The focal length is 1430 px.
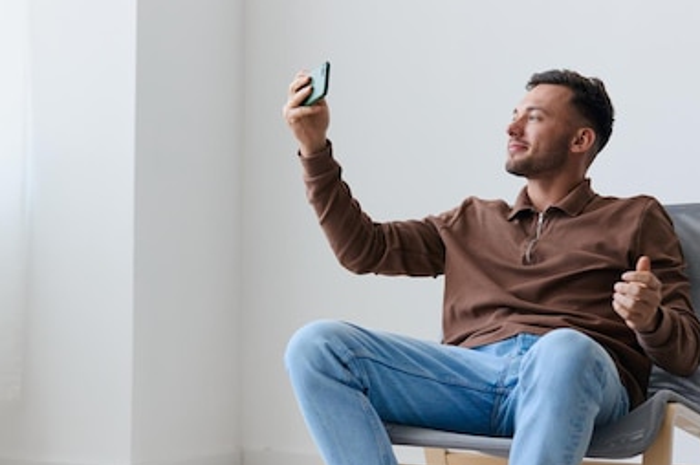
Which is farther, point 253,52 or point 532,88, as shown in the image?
point 253,52

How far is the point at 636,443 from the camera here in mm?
2071

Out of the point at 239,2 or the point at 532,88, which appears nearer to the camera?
the point at 532,88

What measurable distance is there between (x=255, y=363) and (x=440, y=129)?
32.4 inches

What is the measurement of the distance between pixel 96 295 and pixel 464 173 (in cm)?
97

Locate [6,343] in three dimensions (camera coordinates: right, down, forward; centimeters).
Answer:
(-85, 28, 355)

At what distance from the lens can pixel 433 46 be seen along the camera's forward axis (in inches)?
145

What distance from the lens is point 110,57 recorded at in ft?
11.5

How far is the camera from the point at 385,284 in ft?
12.2

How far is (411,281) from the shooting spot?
3.68 m

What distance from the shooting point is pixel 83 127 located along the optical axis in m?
3.54

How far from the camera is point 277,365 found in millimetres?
3857

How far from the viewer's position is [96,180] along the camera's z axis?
3.52 metres

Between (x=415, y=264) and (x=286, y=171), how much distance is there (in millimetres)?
1435

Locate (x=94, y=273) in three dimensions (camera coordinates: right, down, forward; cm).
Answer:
(-63, 10, 352)

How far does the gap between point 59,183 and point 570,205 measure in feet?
5.38

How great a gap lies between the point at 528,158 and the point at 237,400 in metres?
1.73

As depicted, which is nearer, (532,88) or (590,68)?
(532,88)

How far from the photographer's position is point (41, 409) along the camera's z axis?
11.8ft

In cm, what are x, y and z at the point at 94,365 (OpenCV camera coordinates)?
(-63, 33, 351)

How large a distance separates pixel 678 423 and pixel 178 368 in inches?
69.0
